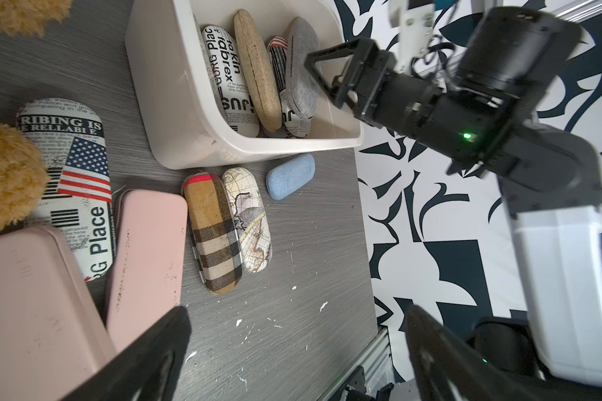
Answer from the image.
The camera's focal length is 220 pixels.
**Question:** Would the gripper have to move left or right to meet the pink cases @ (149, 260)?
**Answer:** left

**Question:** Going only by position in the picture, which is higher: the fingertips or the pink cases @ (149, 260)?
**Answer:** the pink cases @ (149, 260)

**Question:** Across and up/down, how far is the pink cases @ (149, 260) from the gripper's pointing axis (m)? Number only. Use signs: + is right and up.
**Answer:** [-0.154, -0.082]

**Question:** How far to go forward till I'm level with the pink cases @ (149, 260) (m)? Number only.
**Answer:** 0.123

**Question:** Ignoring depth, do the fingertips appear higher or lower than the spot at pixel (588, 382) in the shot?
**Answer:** higher

